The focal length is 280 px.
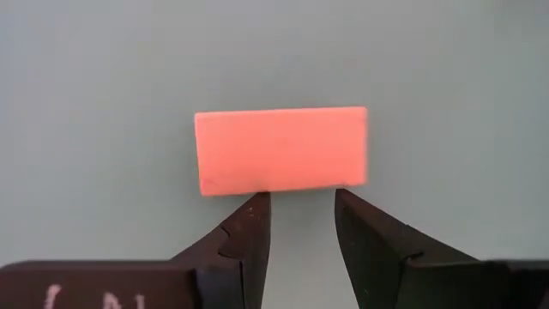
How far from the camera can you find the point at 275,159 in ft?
0.319

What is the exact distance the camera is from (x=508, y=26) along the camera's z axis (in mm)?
122

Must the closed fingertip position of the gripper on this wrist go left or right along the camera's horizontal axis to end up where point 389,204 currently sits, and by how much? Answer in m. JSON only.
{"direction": "right", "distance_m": 0.042}

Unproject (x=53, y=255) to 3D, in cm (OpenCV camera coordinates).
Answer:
(-9.0, 4.0, 11.1)

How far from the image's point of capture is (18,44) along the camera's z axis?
9.9cm

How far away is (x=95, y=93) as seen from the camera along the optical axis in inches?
4.11

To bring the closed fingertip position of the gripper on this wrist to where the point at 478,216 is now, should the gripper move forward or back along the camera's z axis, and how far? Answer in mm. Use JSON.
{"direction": "forward", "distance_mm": 24}

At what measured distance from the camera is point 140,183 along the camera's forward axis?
0.111m

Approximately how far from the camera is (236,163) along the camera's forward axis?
0.096 meters

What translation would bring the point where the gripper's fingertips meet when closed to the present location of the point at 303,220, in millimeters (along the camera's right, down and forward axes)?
(2, 9, 13)

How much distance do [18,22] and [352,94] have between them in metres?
0.127

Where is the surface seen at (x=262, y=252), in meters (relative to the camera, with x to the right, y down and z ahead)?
(-0.004, 0.028, 0.082)

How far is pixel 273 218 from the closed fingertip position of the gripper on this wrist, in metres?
0.018

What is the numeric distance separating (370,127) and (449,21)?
57 millimetres

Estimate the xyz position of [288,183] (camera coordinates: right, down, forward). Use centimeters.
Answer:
(0.4, 0.9, 9.9)

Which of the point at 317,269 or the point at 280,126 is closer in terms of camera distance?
the point at 280,126

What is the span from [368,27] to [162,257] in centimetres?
12.9

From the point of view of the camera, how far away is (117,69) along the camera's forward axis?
10.4 centimetres

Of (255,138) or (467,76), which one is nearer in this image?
(255,138)

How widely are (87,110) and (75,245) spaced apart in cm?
5.5

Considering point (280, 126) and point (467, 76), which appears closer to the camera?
point (280, 126)

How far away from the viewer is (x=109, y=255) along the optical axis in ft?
0.373

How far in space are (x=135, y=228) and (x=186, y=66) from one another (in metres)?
0.069

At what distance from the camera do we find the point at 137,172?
0.110 meters

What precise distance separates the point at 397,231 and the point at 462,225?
87mm
